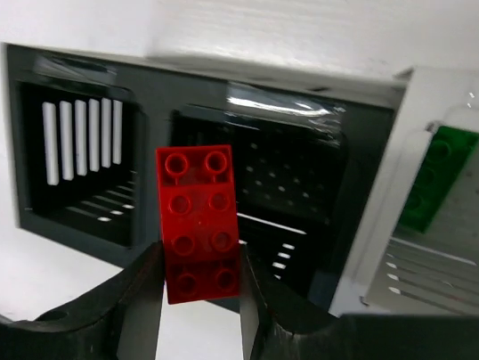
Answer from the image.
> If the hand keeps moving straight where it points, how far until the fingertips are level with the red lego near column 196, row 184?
18 mm
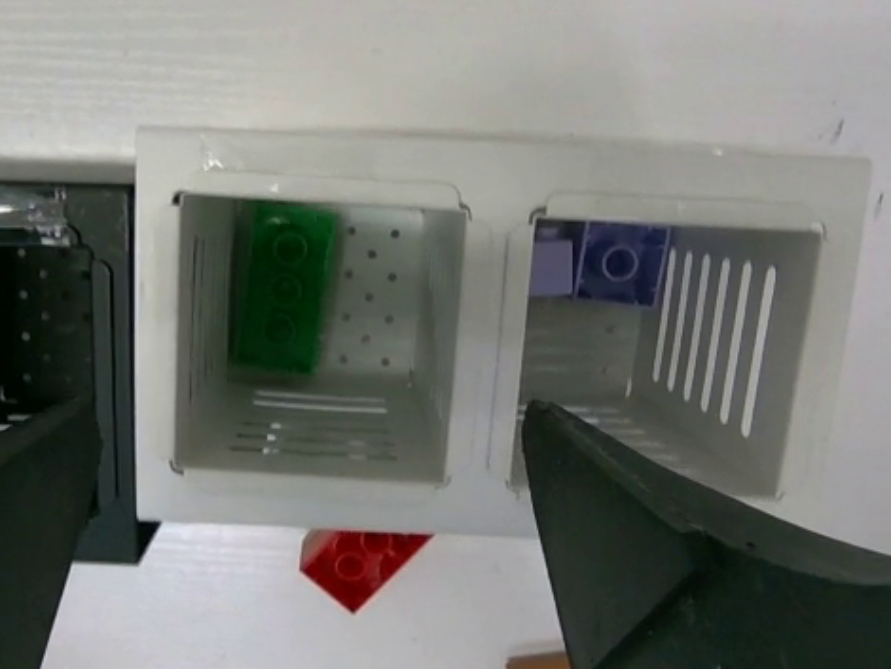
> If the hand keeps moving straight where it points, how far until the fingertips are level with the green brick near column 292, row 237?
129 mm
